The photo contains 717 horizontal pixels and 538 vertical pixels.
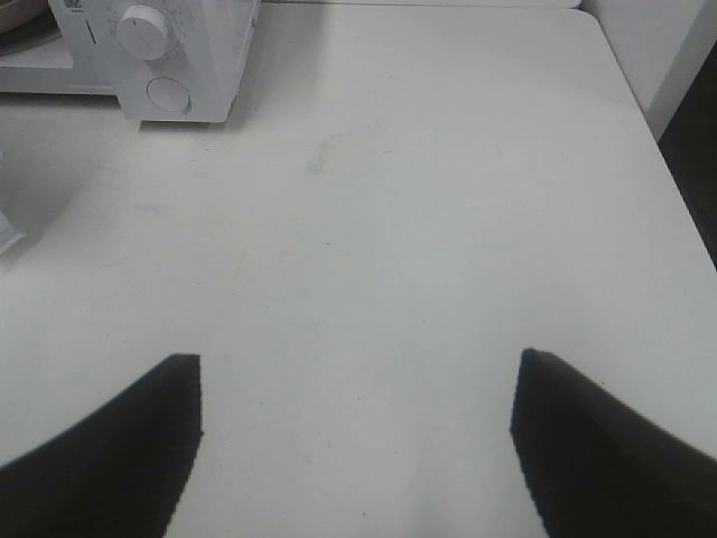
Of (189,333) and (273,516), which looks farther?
(189,333)

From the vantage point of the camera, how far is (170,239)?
0.450 m

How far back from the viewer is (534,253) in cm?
44.6

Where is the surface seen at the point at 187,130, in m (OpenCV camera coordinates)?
(-0.161, -0.110, 0.530)

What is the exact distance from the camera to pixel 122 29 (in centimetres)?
42.5

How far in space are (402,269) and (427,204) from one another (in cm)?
7.3

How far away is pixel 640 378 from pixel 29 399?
404 millimetres

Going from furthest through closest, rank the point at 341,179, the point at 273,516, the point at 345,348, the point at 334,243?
1. the point at 341,179
2. the point at 334,243
3. the point at 345,348
4. the point at 273,516

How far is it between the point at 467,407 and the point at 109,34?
1.283 ft

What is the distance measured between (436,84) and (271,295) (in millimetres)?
302

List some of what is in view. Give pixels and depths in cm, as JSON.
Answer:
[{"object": "bare white table", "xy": [392, 224], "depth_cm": 46.2}]

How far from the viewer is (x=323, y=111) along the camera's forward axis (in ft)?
1.814

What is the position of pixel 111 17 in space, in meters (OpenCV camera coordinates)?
(-0.190, -0.177, 0.435)

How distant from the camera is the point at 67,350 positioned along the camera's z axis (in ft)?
1.274

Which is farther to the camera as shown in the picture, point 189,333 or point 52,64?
point 52,64

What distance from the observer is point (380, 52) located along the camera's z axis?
0.617 m

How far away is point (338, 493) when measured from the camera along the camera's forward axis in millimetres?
332

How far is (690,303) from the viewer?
42.1 cm
